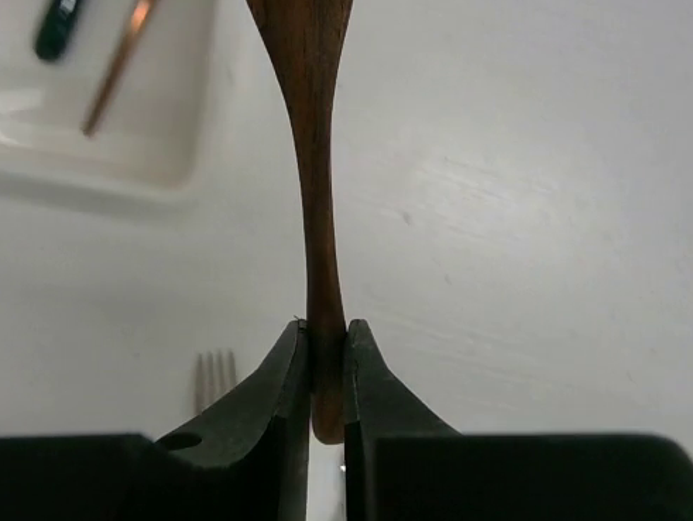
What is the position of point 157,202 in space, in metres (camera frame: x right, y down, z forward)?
(-0.100, -0.030, 0.295)

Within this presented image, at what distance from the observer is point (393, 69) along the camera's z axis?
30.1 centimetres

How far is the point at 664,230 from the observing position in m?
0.321

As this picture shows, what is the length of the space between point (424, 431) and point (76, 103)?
0.905 ft

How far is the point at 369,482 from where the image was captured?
0.032 meters

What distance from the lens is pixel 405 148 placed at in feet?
1.000

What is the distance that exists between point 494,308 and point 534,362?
0.040 m

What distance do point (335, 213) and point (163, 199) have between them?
3.59 inches

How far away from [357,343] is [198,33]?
0.229 metres

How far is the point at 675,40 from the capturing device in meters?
0.314

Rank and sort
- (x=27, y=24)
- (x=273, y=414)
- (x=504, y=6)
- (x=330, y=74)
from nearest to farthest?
1. (x=273, y=414)
2. (x=330, y=74)
3. (x=27, y=24)
4. (x=504, y=6)

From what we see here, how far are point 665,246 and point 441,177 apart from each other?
0.140 metres

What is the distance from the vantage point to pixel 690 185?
32.0cm

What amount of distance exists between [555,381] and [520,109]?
6.16 inches

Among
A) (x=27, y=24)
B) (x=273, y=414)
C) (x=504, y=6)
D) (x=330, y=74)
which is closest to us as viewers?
(x=273, y=414)

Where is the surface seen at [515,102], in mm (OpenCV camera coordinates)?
(94, -88, 308)

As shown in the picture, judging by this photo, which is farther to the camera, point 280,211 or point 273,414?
point 280,211

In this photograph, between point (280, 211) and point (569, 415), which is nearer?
point (280, 211)

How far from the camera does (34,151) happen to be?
28.6 centimetres

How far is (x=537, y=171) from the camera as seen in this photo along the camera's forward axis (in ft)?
1.023

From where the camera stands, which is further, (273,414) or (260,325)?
(260,325)

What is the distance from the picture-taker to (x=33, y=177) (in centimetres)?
28.8

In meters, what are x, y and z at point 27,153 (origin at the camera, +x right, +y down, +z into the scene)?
(-0.164, -0.055, 0.285)
